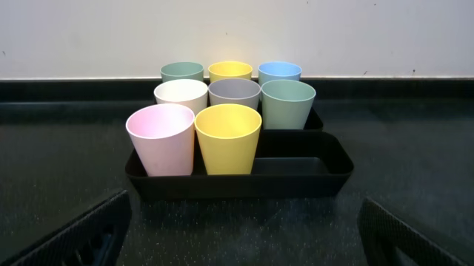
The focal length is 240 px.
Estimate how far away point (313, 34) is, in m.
0.444
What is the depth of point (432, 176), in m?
0.320
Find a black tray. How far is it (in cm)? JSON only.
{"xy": [304, 166], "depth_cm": 33.5}
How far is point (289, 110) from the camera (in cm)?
31.9
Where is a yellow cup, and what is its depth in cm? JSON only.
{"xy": [227, 123], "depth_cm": 30.6}
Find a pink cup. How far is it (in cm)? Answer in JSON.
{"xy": [160, 124], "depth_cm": 29.9}
